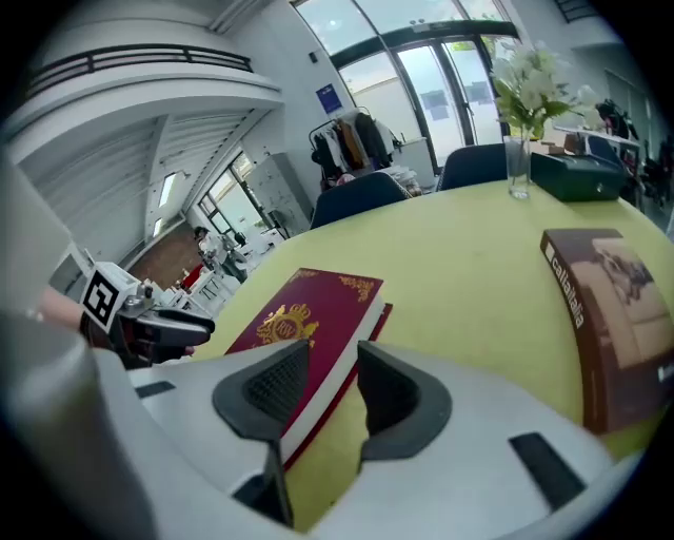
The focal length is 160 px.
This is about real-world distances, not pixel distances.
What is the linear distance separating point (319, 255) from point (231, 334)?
0.29 meters

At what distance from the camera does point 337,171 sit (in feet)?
7.47

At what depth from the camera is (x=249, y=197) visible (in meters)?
3.83

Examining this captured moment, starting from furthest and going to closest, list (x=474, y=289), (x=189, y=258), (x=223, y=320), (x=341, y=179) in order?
(x=189, y=258)
(x=341, y=179)
(x=223, y=320)
(x=474, y=289)

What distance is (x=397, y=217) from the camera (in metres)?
0.38

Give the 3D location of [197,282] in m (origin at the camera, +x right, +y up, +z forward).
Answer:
(-2.596, -0.345, 2.403)

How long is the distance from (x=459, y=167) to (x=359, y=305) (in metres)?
0.52

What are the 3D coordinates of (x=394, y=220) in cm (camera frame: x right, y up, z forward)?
(14.4, 10.6, 37.1)

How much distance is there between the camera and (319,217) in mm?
602

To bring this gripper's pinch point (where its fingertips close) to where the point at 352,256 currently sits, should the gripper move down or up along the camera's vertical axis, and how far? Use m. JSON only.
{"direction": "up", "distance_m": 0.068}

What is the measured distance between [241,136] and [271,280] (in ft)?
12.55

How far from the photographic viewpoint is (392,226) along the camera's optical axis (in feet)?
1.18

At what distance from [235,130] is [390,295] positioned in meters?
4.17

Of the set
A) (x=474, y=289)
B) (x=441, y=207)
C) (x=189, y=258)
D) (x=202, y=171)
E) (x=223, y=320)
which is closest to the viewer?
(x=474, y=289)

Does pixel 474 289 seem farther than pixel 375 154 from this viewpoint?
No

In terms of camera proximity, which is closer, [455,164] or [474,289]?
[474,289]

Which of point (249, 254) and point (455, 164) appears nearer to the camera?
point (455, 164)

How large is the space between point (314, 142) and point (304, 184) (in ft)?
3.00

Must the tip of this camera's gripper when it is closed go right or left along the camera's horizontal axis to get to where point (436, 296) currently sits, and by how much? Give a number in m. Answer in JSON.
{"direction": "right", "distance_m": 0.137}

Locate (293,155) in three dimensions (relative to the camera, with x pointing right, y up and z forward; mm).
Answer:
(-828, 2093, 2669)

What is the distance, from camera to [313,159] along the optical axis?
7.931 ft

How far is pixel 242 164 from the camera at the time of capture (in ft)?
10.56

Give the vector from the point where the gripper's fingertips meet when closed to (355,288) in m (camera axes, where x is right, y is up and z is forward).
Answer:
(0.031, 0.022, 0.089)

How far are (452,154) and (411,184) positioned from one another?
62.27 inches

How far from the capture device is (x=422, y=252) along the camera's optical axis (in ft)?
0.83

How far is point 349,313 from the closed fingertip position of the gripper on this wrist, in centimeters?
6.9

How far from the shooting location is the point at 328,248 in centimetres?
41.9
